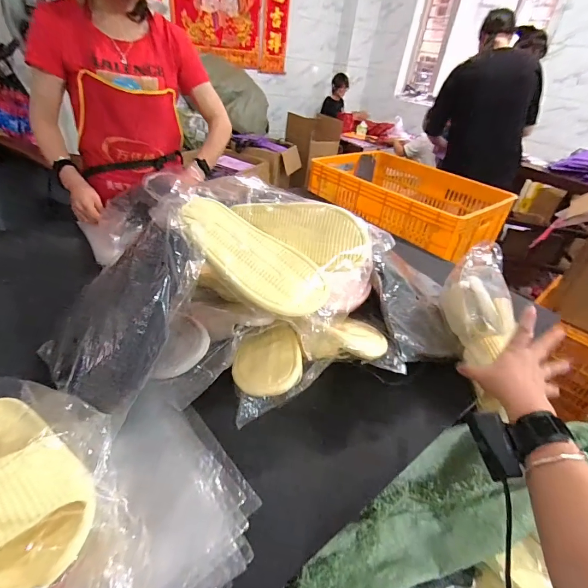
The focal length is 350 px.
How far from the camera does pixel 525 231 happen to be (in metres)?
2.365

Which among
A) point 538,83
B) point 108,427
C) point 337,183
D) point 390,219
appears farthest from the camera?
point 538,83

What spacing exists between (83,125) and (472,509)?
126.1 centimetres

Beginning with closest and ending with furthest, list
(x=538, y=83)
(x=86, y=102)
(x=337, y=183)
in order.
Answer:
(x=86, y=102)
(x=337, y=183)
(x=538, y=83)

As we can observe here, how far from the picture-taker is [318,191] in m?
1.368

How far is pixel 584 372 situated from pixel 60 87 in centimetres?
206.9

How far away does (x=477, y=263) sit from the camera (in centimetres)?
64.1

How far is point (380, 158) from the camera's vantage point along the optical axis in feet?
5.214

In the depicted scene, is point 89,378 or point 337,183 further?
point 337,183

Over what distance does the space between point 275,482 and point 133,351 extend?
0.261 meters

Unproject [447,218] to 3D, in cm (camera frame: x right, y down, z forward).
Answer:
(46.1, -22.8, 104.2)

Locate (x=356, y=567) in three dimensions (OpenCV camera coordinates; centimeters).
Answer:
(10.1, 44.7, 56.6)

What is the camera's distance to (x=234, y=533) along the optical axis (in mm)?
382

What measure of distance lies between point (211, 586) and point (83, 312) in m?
0.386

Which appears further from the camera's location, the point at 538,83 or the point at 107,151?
the point at 538,83

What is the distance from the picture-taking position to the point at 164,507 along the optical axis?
0.384m

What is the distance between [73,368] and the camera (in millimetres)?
477

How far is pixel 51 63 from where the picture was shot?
850mm

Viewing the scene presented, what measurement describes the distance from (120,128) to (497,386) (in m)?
1.027

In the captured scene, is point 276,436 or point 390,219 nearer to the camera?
point 276,436

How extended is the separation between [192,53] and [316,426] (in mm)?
1071

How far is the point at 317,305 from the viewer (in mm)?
488

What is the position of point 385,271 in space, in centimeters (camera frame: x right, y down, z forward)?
(15.9, -3.9, 59.9)
